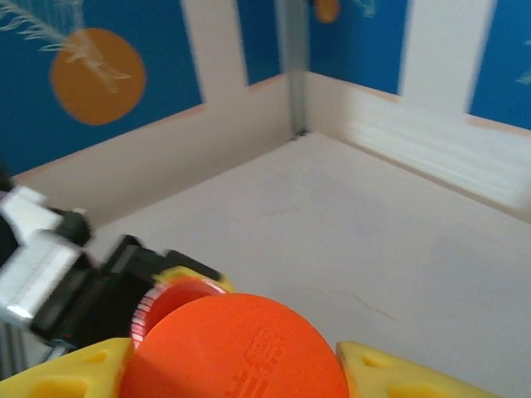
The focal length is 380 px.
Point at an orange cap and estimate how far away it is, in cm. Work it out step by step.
Pixel: (232, 377)
Edges: (124, 375), (343, 375)
Span in pixels = 343 - 124 = 219 px
Real span ≈ 4.6 cm
Distance from the camera = focal length × real span / span in pixels = 380 × 4.6 / 219 = 8.0 cm
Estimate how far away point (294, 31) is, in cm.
80.0
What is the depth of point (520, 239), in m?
0.530
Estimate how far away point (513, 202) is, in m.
0.576
